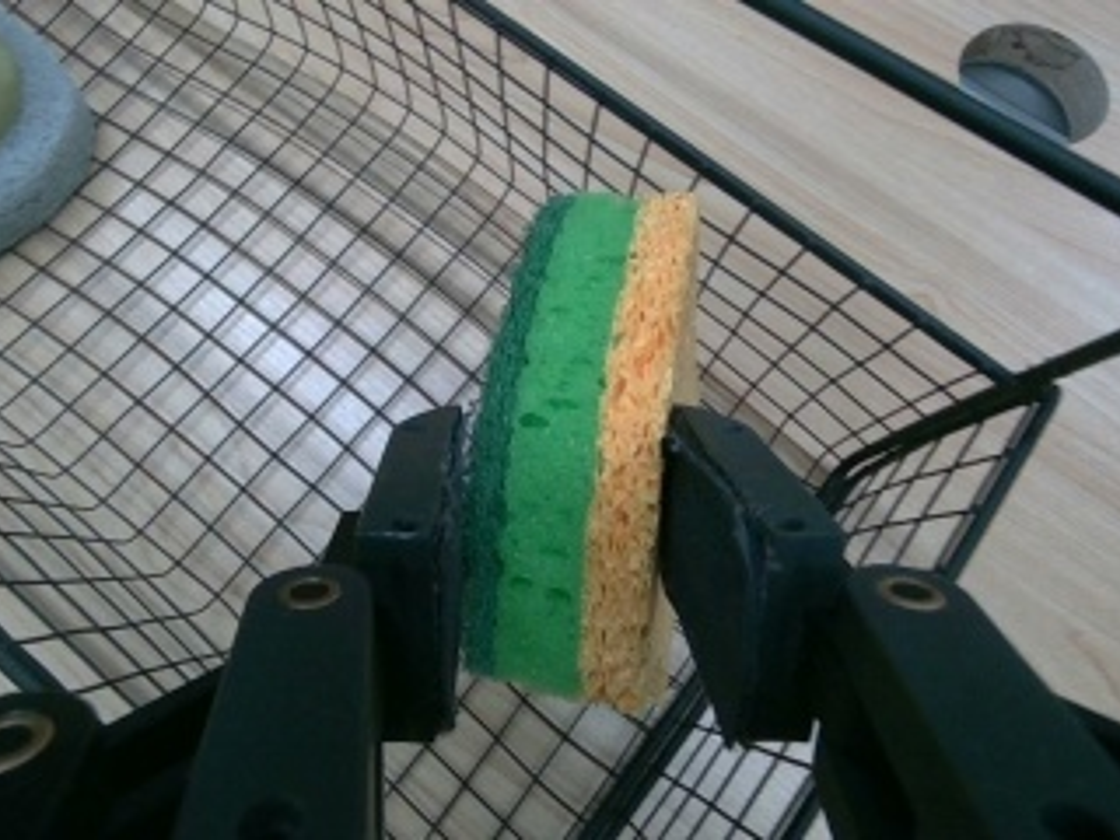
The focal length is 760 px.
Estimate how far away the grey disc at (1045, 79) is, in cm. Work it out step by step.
Physical size ~ 4.9 cm
Endpoints: (970, 42), (1108, 111)
Apparent size = sqrt((1108 - 970)**2 + (111 - 42)**2) = 154 px
Distance = focal length * physical size / apparent size = 760 * 4.9 / 154 = 24.2 cm
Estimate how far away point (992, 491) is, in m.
0.13
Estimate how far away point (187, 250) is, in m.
0.22
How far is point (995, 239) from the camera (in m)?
0.23
